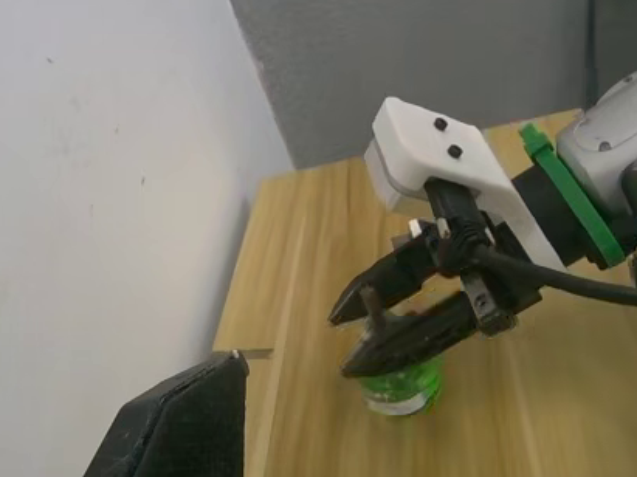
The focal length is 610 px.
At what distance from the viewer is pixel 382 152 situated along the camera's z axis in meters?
0.232

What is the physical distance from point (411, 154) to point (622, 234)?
0.092 m

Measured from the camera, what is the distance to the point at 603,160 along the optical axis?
0.231 metres

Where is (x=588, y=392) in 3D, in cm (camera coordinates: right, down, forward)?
(13.2, 7.5, 28.3)

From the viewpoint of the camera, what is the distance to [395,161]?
223 mm

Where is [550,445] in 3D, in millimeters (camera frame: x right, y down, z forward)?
(106, 95, 264)

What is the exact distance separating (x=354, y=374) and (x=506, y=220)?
0.093 metres

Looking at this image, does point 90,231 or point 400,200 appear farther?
point 90,231

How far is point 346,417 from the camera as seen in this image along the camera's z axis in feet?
0.981

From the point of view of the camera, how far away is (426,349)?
0.828ft

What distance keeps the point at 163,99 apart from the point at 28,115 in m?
0.161

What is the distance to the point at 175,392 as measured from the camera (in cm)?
8.8

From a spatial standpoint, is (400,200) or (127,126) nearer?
(400,200)

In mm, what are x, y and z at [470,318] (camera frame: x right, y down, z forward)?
(61, 32, 240)

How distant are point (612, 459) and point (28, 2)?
1.156 ft

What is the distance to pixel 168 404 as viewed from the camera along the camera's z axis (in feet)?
0.272

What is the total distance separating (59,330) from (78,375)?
28 mm

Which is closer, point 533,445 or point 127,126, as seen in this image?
point 533,445

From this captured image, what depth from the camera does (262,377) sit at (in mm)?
334

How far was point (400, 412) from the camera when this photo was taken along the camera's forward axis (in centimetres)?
28.9

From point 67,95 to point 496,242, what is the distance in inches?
9.64
